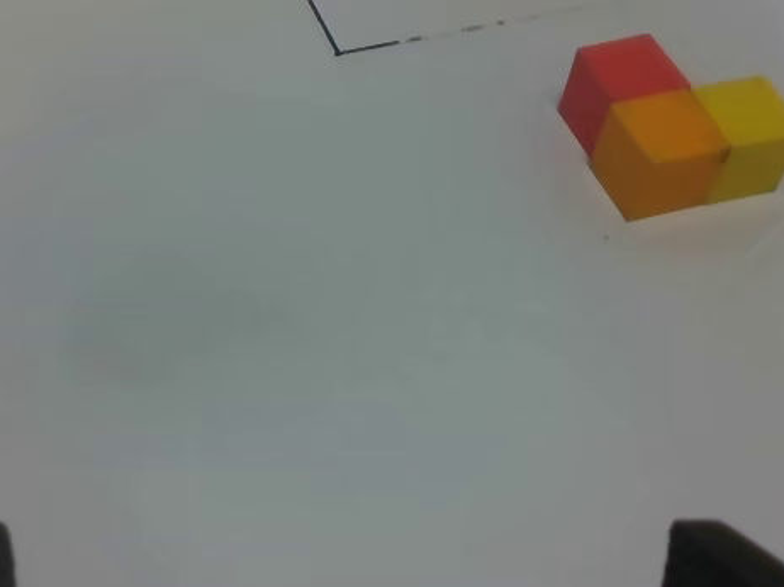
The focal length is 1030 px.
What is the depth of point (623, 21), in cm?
56.0
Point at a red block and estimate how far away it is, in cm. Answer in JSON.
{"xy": [628, 68], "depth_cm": 47.8}
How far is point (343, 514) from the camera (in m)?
0.378
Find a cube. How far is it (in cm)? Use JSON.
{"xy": [659, 155], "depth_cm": 44.3}
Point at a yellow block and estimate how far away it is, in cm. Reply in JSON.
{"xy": [764, 133], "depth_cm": 45.0}
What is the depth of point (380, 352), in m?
0.423
